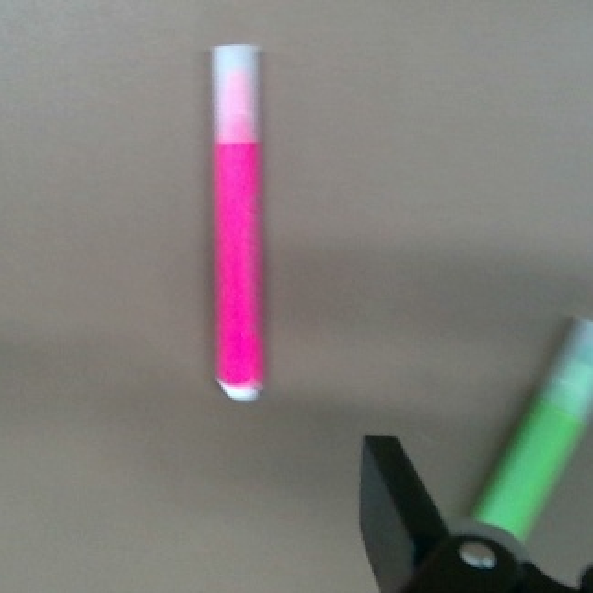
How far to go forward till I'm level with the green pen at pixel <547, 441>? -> Approximately 0.096 m.
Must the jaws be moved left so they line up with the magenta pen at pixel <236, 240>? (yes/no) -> No.
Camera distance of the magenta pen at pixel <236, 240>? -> Approximately 0.265 m.
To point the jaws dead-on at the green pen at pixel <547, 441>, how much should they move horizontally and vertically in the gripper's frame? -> 0.139 m to the right, 0.044 m down.
